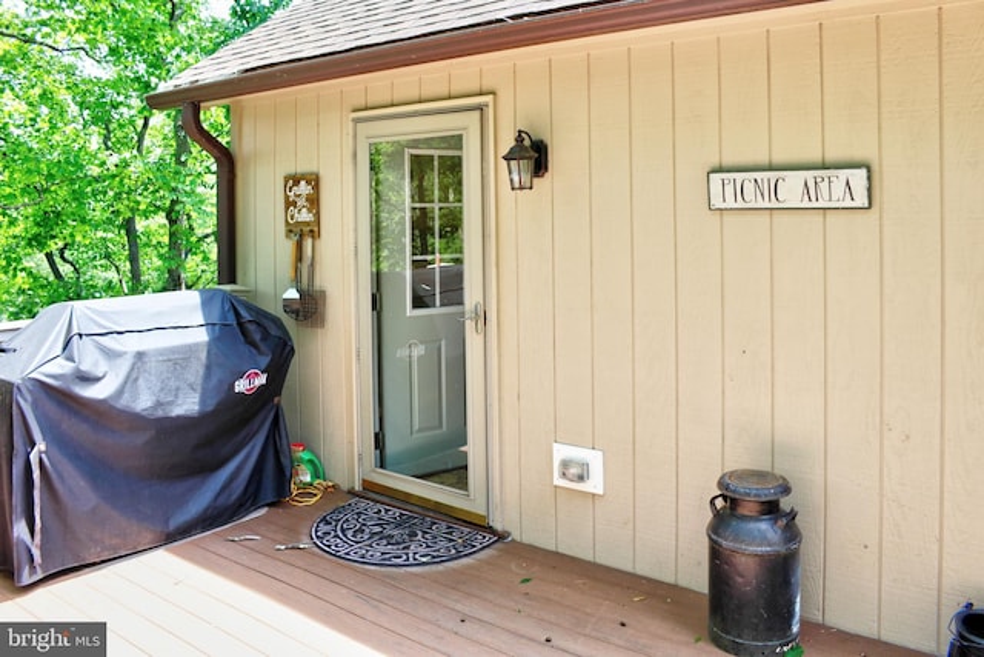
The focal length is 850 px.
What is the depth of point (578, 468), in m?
3.759
